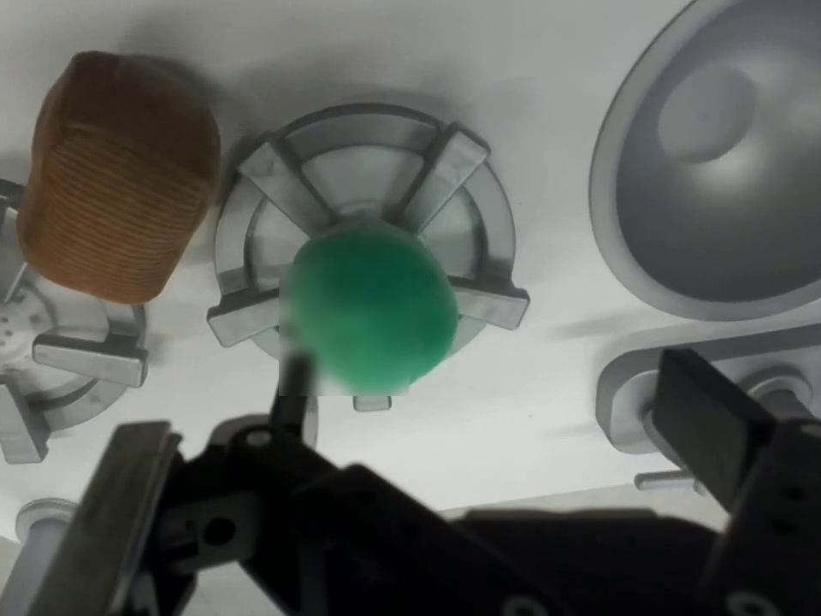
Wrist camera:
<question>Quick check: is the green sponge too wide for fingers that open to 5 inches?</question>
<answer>No.</answer>
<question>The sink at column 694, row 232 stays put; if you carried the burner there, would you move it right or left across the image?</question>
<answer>right</answer>
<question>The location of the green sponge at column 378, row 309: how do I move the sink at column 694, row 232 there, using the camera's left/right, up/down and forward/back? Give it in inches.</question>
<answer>left: 5.6, down: 1.4, back: 3.3</answer>
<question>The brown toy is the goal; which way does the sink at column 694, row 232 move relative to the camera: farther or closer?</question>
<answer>closer</answer>
